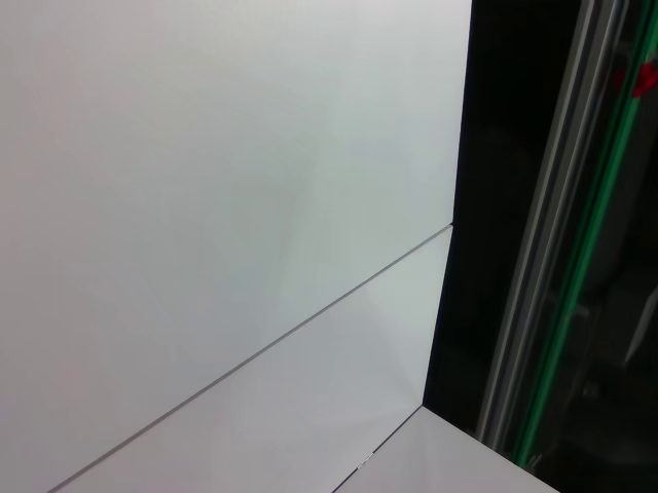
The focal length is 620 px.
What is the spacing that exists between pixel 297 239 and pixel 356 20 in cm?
21.3

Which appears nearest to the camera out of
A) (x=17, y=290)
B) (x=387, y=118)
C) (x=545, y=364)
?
(x=17, y=290)

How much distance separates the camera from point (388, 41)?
0.614 meters

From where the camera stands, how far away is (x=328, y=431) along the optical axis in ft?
2.749

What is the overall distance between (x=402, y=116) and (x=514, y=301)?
46.33 inches

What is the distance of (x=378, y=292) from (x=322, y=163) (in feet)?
0.794

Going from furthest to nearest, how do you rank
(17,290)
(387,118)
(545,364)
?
1. (545,364)
2. (387,118)
3. (17,290)

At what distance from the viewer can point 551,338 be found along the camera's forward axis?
1.877 meters

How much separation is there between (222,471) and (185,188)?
0.349m

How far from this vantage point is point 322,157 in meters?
0.605

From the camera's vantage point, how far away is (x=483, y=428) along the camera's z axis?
74.93 inches

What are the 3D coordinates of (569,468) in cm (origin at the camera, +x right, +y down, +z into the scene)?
(88.2, 78.7, 226.2)

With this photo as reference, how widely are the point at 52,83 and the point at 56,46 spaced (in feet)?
0.072

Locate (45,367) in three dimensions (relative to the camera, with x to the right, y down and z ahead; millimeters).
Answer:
(-201, 86, 460)

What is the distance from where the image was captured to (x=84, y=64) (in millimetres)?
395

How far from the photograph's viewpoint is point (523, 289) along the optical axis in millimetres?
1712

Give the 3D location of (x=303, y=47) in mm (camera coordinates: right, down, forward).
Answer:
(-15, -171, 531)

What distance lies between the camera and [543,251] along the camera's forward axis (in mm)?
1669

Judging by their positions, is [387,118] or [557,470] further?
[557,470]

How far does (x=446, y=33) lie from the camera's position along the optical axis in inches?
27.08

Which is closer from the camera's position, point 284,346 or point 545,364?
point 284,346

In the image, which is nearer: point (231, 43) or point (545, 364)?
point (231, 43)

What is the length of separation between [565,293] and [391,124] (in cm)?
133.7
